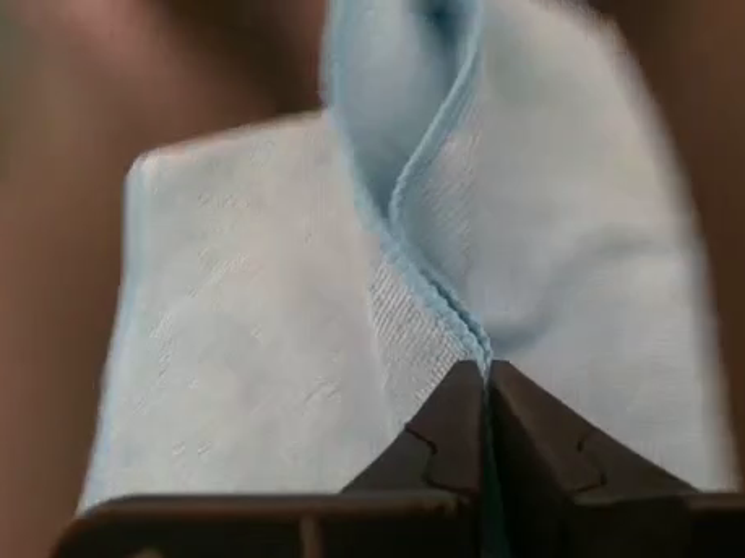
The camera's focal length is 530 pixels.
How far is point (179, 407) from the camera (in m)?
0.17
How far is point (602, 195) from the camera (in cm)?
16.3
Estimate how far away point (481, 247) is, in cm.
15.9
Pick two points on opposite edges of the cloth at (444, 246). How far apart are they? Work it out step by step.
Real span ≈ 20.4 cm
Endpoints: (125, 255), (694, 239)
Span in pixels = √((694 - 125)² + (255 - 239)²) = 569 px
